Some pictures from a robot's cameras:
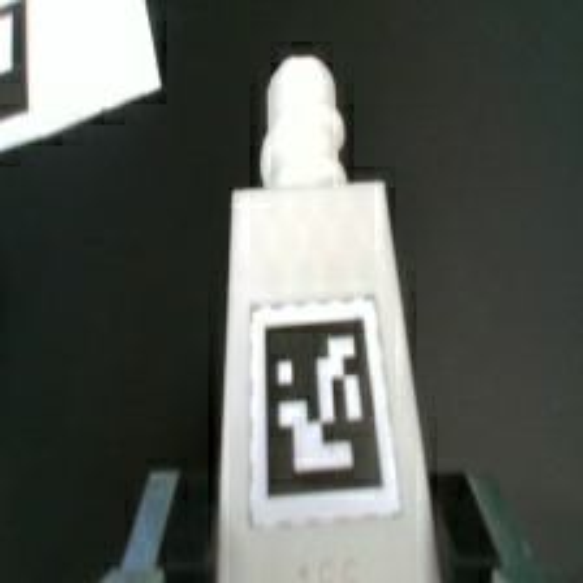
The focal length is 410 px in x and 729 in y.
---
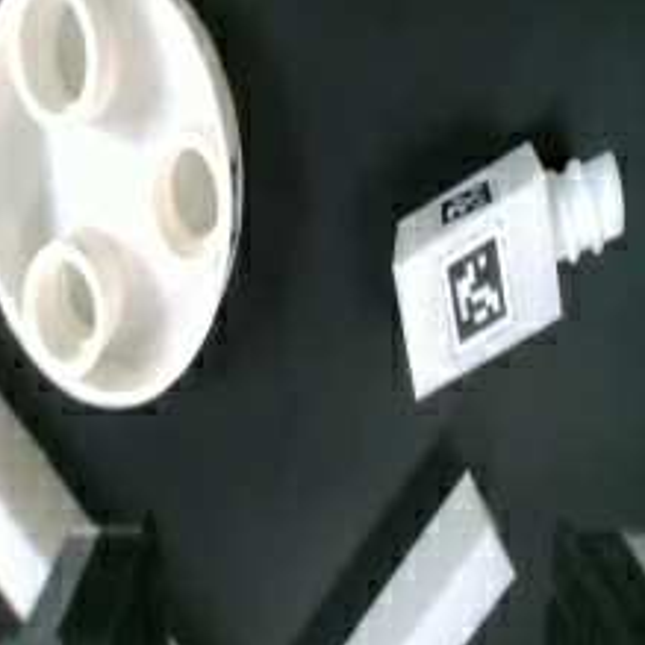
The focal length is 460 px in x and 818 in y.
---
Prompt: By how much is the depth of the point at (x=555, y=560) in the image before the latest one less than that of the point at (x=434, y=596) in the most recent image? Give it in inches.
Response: 4.6

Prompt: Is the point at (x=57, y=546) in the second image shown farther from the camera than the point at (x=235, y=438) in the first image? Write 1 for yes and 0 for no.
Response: 1

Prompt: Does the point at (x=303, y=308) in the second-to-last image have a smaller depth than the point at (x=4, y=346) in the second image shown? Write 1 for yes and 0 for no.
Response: 1

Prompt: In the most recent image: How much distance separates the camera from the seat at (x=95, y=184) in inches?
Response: 8.0

